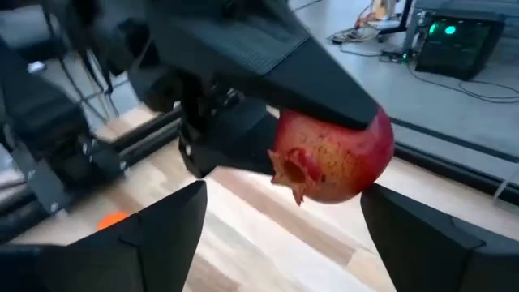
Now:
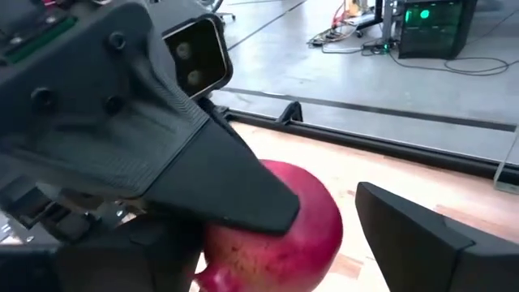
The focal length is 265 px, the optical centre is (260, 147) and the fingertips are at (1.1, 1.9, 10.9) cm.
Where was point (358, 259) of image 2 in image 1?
[350, 247]
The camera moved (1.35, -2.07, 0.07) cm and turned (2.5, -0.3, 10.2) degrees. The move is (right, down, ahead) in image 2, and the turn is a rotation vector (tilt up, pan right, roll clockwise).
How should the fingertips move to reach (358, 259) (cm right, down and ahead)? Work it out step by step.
Match in image 1: (350, 247)
Lens distortion: small, but the parallax is too slight for a reliable depth
Estimated depth ≈ 32.2 cm
Right of the camera = (x - centre x) * depth / focal length = (358 - 260) * 32.2 / 265 = 11.9 cm
Down from the camera = (y - centre y) * depth / focal length = (259 - 147) * 32.2 / 265 = 13.6 cm
Offset = (right, down, depth) - fingertips = (11.9, 13.6, 32.2) - (1.1, 1.9, 10.9) = (10.8, 11.7, 21.3) cm
If I closed now, would that point be between the fingertips? no
